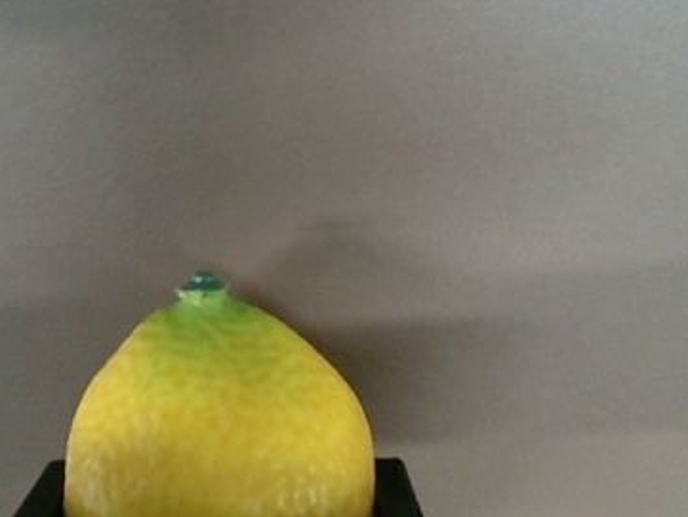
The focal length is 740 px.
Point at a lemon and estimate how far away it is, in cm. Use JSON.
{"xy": [218, 491], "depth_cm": 11.4}
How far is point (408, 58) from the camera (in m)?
0.135
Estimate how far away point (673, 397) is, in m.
0.159
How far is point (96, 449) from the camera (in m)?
0.125
